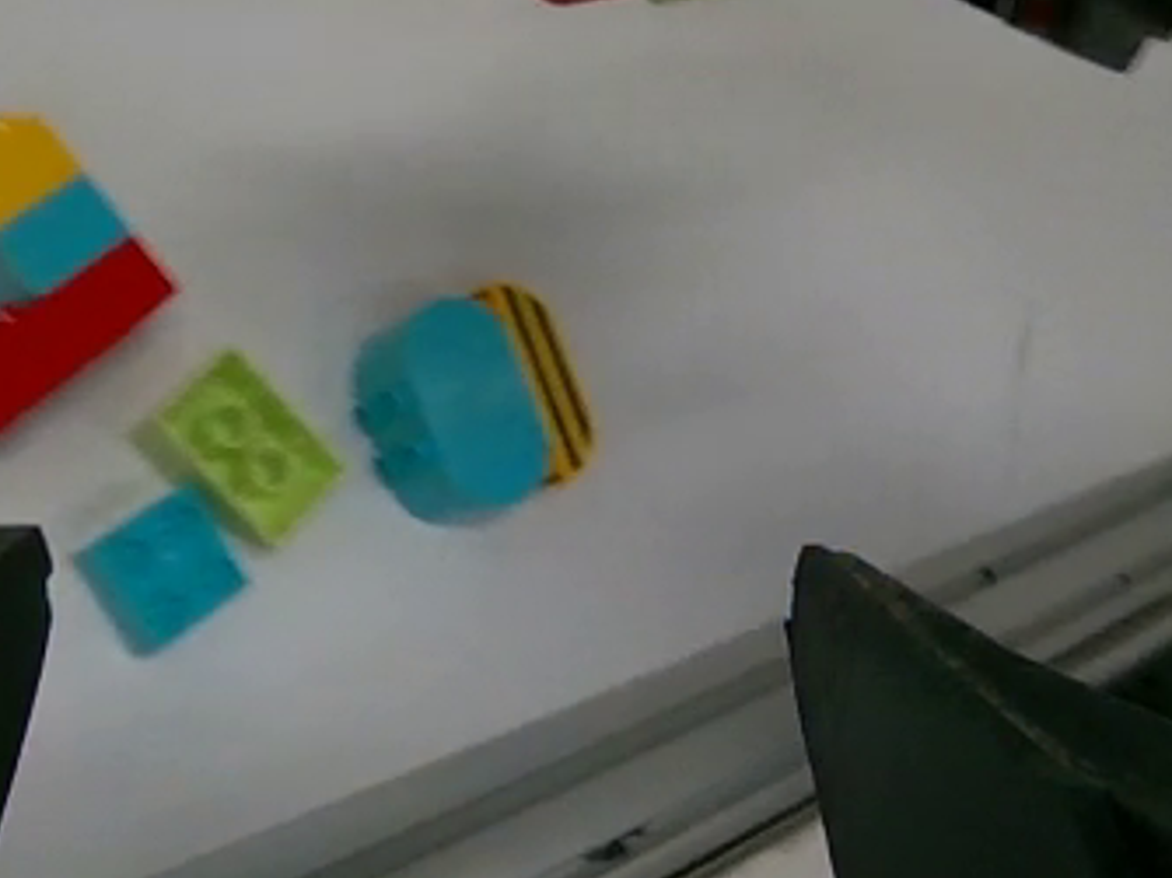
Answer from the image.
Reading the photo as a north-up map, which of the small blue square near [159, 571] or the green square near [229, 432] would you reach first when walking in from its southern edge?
the small blue square

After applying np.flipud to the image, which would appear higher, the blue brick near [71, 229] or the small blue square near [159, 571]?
the small blue square

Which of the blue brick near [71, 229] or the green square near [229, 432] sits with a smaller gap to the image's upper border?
the blue brick

